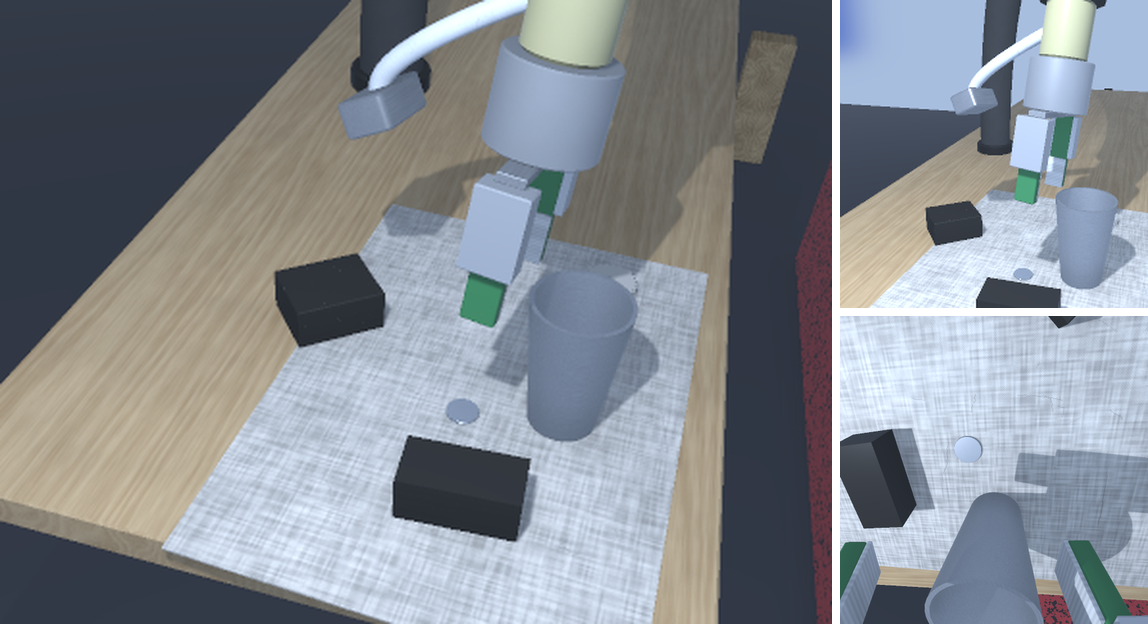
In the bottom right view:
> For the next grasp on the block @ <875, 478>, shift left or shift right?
left
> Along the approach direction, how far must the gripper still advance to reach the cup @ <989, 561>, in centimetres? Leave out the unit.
1.2
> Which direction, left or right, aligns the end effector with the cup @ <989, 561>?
right
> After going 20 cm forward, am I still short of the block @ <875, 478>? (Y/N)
N
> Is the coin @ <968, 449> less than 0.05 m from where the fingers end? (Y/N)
N
